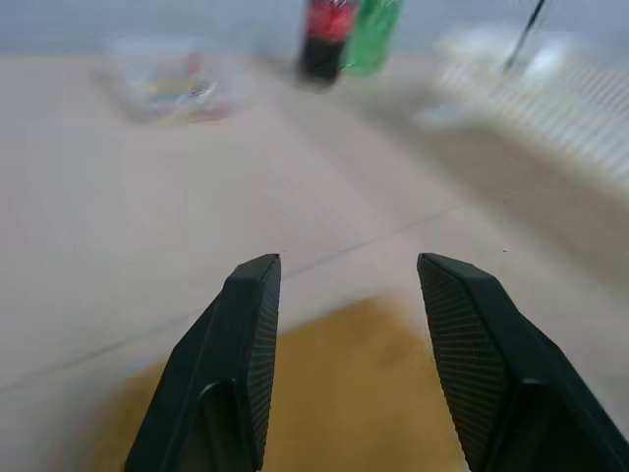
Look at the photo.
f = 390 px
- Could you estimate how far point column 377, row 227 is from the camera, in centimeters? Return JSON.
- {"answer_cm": 27.8}
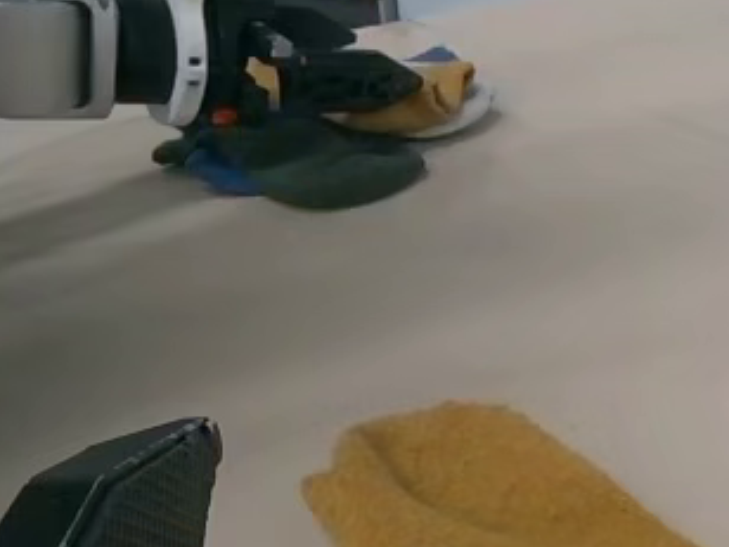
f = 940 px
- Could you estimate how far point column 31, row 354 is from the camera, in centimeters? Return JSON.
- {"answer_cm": 34.7}
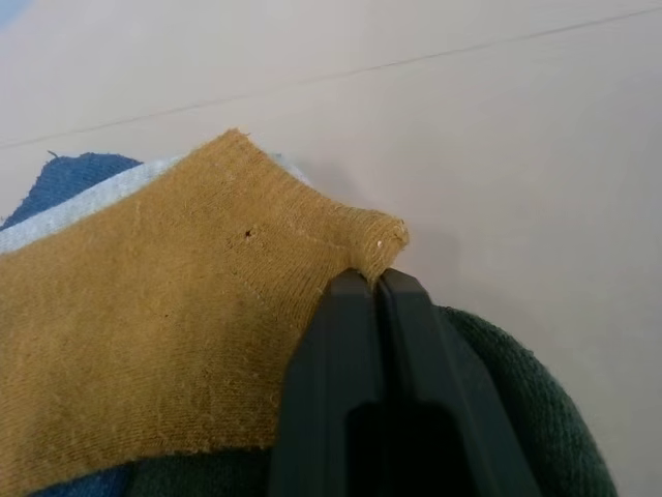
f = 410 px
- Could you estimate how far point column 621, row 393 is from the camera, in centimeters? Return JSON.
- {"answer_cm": 9.5}
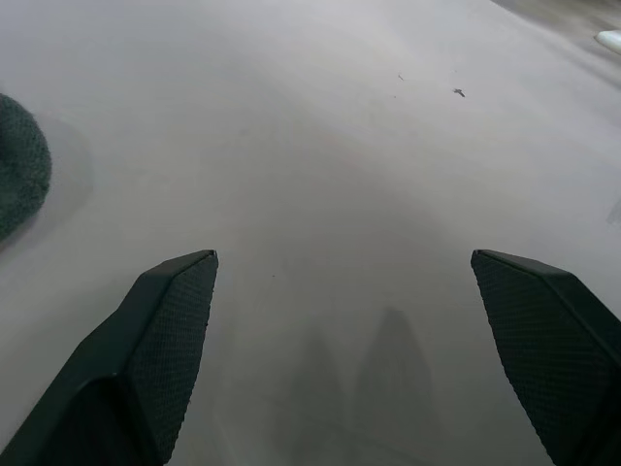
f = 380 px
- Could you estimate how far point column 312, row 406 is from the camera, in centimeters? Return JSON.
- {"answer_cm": 9.6}
